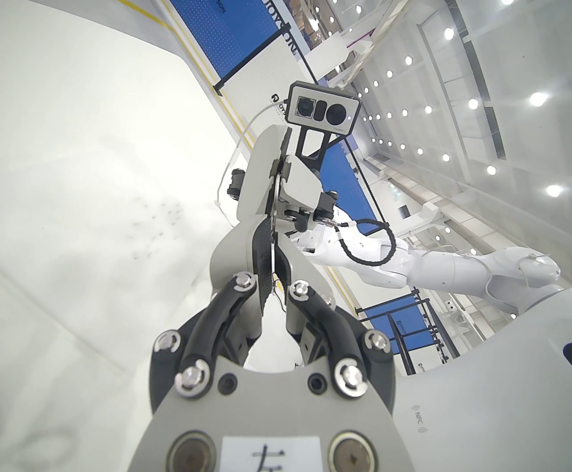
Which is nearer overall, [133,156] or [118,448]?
[118,448]

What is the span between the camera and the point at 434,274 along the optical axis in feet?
1.354

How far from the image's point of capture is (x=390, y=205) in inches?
243.59

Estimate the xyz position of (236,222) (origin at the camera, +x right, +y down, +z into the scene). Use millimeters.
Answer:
(-91, -30, 475)

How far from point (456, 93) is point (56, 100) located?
5.852 meters

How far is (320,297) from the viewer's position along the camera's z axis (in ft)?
0.294

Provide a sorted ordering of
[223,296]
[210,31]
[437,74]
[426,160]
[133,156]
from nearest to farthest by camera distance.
1. [223,296]
2. [133,156]
3. [210,31]
4. [437,74]
5. [426,160]

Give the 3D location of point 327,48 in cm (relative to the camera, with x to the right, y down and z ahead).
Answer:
(106.3, -399.2, 435.9)

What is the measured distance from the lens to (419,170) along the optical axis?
5.976 metres

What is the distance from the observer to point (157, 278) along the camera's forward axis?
0.253m

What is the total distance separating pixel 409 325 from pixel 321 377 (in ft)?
11.492

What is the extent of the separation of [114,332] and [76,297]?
4.6cm

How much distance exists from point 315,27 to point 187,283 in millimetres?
7077

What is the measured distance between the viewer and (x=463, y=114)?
3982 mm

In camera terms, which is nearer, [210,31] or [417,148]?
[210,31]

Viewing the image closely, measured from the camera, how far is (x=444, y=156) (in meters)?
5.002

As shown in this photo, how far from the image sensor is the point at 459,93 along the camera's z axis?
12.533ft
